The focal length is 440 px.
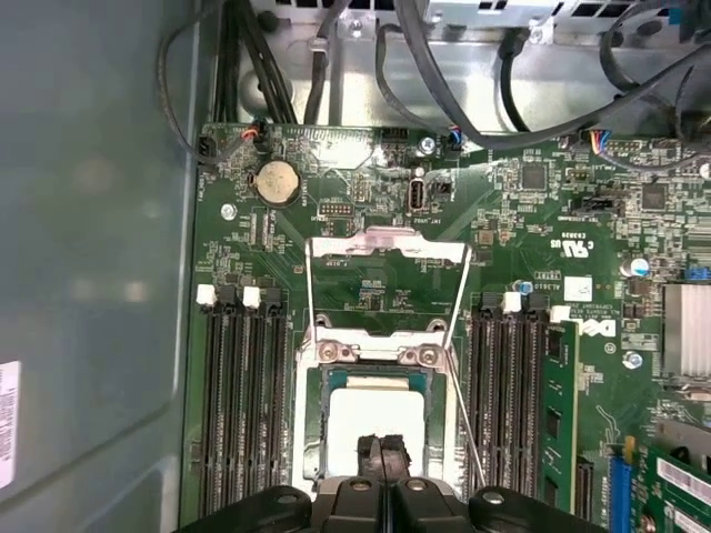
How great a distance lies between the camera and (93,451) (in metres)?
0.142

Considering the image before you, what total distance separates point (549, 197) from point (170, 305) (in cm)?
18.4

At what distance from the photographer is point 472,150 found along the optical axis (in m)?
0.212

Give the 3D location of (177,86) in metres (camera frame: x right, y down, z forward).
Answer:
(-0.077, -0.081, 0.192)

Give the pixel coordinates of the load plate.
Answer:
[384,247]

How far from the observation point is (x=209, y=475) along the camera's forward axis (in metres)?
0.205

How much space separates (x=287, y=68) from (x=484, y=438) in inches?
8.33

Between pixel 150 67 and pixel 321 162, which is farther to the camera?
pixel 321 162

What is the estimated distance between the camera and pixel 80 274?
132 millimetres

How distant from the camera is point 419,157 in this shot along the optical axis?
0.213 m

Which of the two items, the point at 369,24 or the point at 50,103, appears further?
the point at 369,24

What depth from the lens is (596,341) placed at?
0.208 meters

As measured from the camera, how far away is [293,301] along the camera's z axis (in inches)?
8.28

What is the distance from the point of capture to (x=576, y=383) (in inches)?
6.89

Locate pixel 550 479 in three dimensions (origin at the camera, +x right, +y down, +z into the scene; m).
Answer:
(0.086, 0.091, 0.190)

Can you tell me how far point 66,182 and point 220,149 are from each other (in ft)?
0.322

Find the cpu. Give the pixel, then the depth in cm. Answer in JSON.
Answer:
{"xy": [378, 413], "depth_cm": 19.9}

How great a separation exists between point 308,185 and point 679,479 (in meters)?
0.195

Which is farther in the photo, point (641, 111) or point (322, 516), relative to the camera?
point (641, 111)

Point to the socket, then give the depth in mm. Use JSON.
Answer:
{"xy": [314, 359], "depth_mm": 205}
